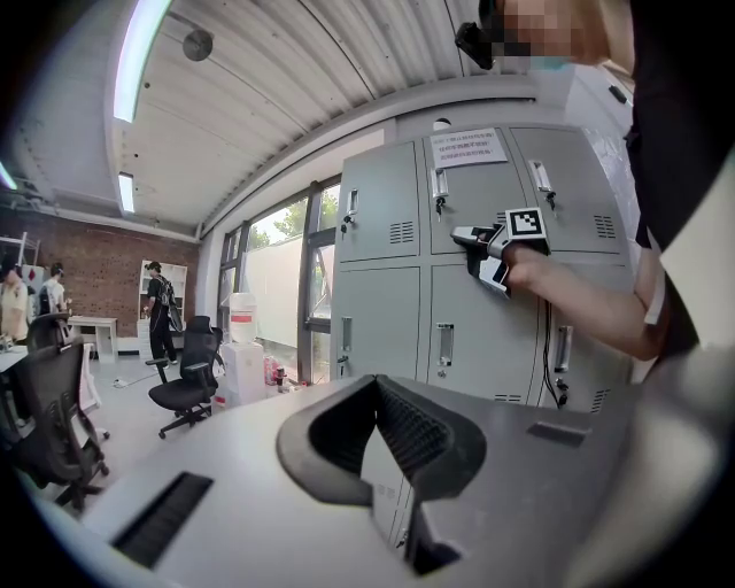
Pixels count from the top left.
- larger camera distance point <250, 209> or point <467, 224>: Point <250, 209>.
- viewer distance to point <364, 358>: 19.9 in.
- farther from viewpoint point <231, 351> vs point <234, 283>: Point <234, 283>.
- estimated depth of point <527, 302>: 12.8 in.
- point <370, 154> z distance from camera: 21.8 in.
- direct distance point <231, 351>–point <527, 302>: 74.1 in.
